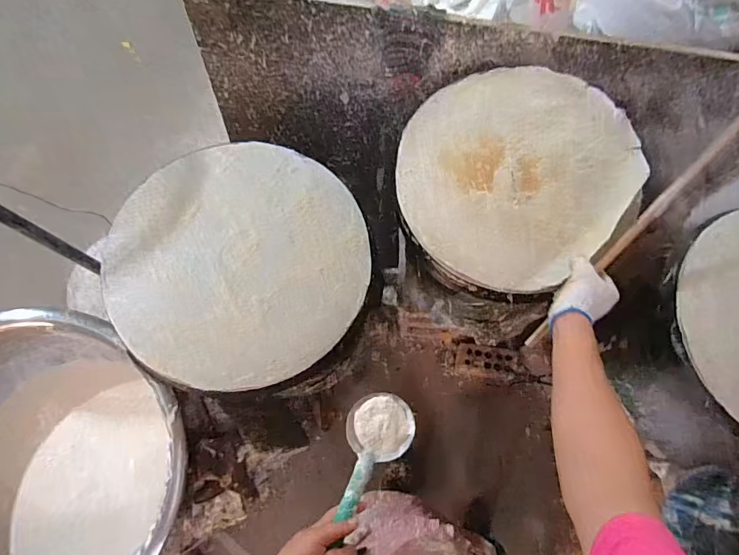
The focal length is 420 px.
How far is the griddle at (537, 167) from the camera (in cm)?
65.7
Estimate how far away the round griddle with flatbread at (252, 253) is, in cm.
59.3
